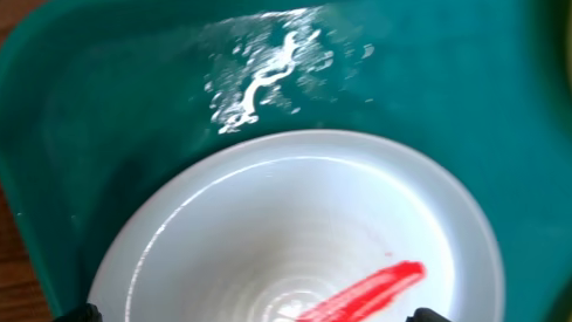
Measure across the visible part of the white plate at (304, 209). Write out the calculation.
Real size ~ 17.7 cm
Edges: (101, 265), (501, 265)
Size in pixels = 501 - 101 = 400 px
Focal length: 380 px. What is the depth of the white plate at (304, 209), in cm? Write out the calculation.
Depth = focal length * real size / size in pixels = 380 * 17.7 / 400 = 16.8 cm
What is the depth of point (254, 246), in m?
0.171
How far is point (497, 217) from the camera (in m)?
0.190
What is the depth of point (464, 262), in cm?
17.9
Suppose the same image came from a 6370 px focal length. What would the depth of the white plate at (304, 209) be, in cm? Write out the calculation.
Depth = focal length * real size / size in pixels = 6370 * 17.7 / 400 = 281.9 cm
